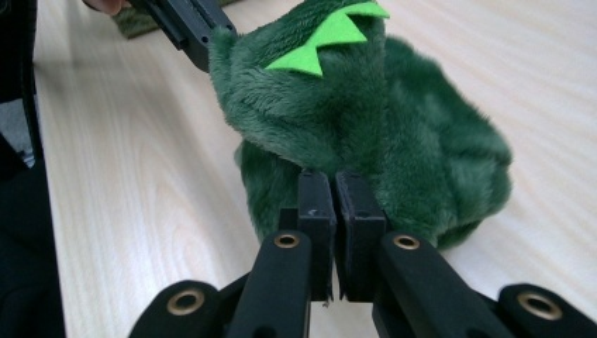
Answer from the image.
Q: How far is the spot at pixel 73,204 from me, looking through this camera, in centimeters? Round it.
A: The spot at pixel 73,204 sits about 21 cm away.
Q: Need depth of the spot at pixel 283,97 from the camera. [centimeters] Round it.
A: The camera is 10 cm from the spot at pixel 283,97.
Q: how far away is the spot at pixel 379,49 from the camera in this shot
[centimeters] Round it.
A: 10 cm, roughly.
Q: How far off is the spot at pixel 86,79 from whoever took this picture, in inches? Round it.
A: 11 in or so.
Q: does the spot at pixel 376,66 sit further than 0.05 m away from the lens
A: yep
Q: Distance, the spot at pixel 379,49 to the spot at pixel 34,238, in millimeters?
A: roughly 320 mm
